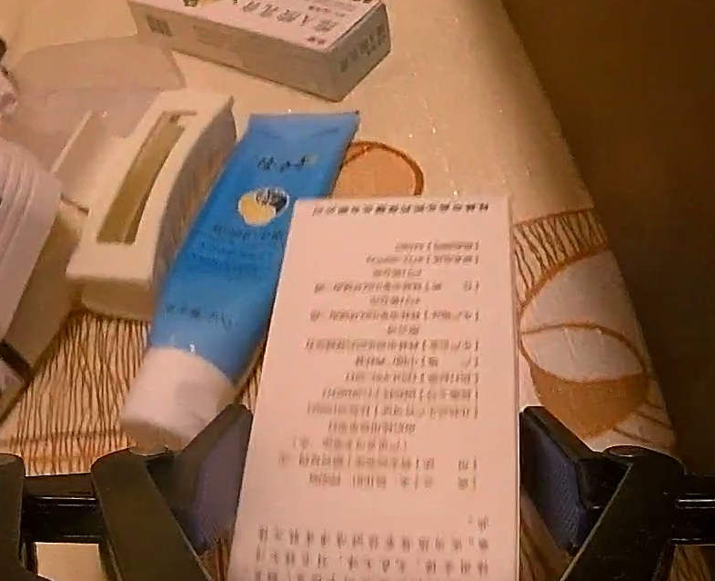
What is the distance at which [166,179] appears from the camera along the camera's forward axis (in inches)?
8.39

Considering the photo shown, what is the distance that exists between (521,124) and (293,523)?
175mm

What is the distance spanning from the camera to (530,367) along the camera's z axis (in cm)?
18.5

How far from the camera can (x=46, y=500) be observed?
0.277ft

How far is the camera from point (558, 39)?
8.25 inches

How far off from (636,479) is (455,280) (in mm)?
65

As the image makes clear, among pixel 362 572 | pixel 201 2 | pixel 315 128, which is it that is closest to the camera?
pixel 362 572

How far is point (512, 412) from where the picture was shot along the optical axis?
12.2cm

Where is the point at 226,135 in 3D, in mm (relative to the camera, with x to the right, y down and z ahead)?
(-47, -55, 237)

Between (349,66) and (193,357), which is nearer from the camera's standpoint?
(193,357)

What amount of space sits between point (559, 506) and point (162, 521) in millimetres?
64

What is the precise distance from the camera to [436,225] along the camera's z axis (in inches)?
5.95

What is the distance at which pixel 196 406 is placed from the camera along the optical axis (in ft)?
0.58

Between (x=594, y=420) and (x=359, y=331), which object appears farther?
(x=594, y=420)

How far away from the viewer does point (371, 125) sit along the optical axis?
0.25 meters

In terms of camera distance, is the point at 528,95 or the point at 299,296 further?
the point at 528,95

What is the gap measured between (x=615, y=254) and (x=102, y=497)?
16.5 centimetres

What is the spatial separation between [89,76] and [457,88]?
0.17 meters

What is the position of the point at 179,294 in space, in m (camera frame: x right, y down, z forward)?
(-0.052, 0.001, 0.195)

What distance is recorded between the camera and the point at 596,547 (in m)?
0.07

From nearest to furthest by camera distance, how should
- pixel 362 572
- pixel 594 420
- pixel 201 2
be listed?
pixel 362 572, pixel 594 420, pixel 201 2

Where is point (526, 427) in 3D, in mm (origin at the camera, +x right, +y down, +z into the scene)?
(31, 25, 120)

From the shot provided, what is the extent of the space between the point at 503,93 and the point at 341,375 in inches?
6.30
